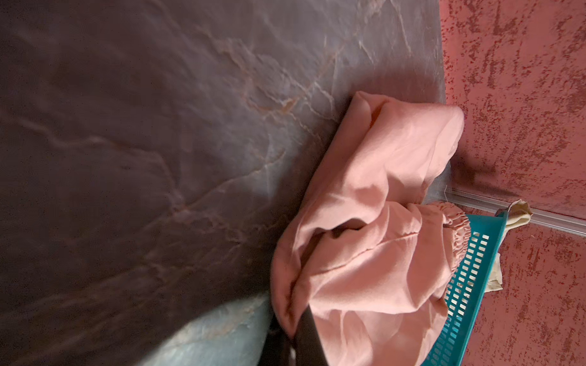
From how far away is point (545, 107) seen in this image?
0.920 feet

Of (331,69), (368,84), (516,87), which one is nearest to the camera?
(331,69)

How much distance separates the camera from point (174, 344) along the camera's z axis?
0.074 meters

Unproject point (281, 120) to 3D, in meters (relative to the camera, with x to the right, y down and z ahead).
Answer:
(-0.005, -0.023, 0.085)

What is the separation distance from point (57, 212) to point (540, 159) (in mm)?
595

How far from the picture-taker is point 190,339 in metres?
0.078

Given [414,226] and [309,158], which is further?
[414,226]

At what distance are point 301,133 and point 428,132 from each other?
0.093 m

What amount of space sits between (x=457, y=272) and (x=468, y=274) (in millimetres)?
17

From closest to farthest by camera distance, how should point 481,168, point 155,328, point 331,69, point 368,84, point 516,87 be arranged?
point 155,328
point 331,69
point 368,84
point 516,87
point 481,168

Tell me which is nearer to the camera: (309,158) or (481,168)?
(309,158)

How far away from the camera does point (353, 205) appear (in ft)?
0.337

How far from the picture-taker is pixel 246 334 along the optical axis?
10.1cm

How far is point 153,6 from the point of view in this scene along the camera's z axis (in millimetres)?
49

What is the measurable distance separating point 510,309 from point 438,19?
0.765 m

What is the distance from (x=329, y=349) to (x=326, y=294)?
0.086ft

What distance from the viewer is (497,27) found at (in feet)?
0.720

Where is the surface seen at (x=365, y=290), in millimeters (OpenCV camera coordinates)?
(37, 51, 109)

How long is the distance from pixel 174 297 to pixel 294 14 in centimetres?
10.0

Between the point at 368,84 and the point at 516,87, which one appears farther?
the point at 516,87

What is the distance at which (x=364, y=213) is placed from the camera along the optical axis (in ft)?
0.352

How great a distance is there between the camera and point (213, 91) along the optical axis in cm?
6.3

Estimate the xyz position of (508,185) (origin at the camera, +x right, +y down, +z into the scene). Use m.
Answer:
(0.522, 0.005, 0.522)
